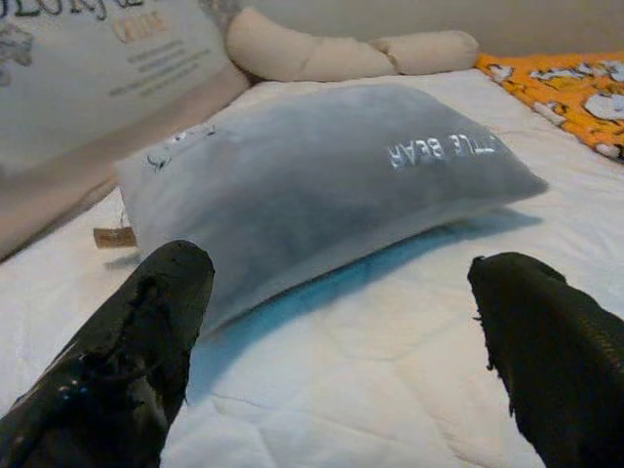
Need depth of the spot at [418, 383] from the camera. Report lengths in inches. Use a full sentence. The range from the camera to the spot at [418, 383] is 11.8 in.
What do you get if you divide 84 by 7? 84 divided by 7 is 12.
Give me the depth of the spot at [50, 352]. Report lengths in inches. Use a full sentence. Measured from the camera, the spot at [50, 352] is 13.8 in away.
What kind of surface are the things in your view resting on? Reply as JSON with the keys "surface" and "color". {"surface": "quilted bedding", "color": "white"}
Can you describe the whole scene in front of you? A grey pillow with pale lettering rests on white quilted bedding, and my two black gripper fingers reach in from the lower corners. Behind it are a large pale cushion with printing on the left and a cream-coloured, padded roll shape against the wall. An orange patterned fabric lies at the upper right.
Tell me which of the spot at [608, 334] and the small tan tag at [114, 236] sits nearer to the lens. Use a full sentence. Comparing how far the spot at [608, 334] and the small tan tag at [114, 236] are from the camera, the nearer is the spot at [608, 334].
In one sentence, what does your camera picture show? A grey pillow lies on a white quilted surface between my two dark gripper fingers, with other soft furnishings behind it.
